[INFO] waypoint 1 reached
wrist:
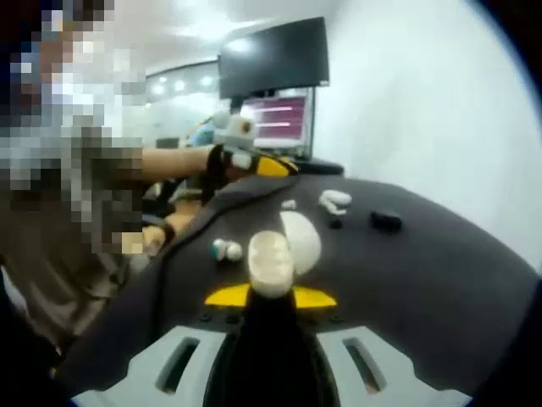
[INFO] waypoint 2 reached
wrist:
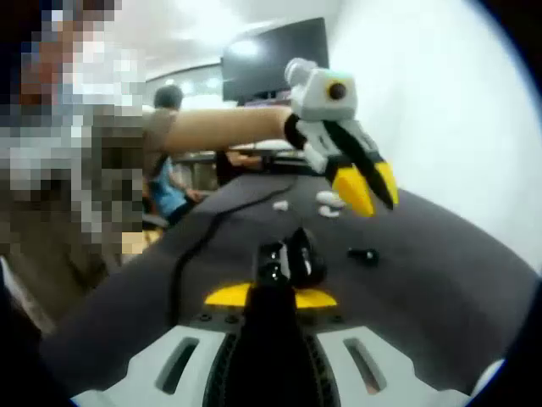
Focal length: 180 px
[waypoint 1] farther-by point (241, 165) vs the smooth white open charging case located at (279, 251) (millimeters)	197
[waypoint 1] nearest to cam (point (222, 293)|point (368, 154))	point (222, 293)
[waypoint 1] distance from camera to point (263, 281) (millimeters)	86
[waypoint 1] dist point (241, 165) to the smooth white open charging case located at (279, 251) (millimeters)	226
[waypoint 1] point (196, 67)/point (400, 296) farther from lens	point (196, 67)
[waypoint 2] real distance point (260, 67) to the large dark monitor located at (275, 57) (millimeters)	101
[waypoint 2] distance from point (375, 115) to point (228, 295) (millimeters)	1141
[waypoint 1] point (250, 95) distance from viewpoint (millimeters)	786
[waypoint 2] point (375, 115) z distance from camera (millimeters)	837
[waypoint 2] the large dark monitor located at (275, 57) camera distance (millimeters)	627
